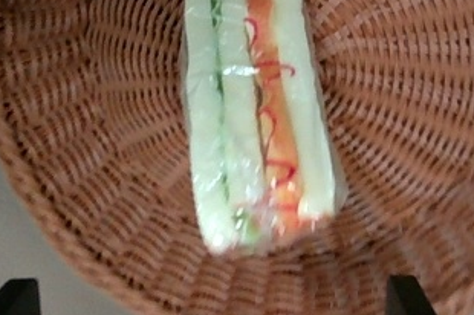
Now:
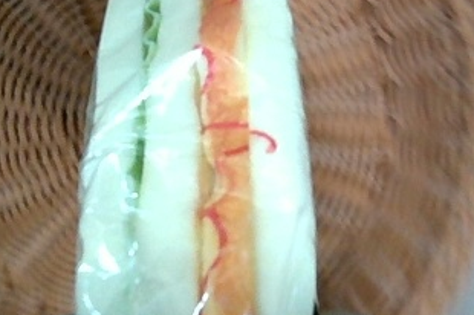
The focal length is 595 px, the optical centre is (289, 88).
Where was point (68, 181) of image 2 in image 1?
hidden
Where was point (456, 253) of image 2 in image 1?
out of view
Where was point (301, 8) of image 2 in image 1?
out of view
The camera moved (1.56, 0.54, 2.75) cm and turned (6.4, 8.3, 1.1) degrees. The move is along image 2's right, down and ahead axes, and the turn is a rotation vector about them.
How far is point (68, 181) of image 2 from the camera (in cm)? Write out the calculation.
In image 1: hidden, so can't triangulate
Estimated depth ≈ 28.0 cm
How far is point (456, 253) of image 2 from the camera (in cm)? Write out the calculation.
In image 1: out of view, so can't triangulate
Estimated depth ≈ 24.3 cm
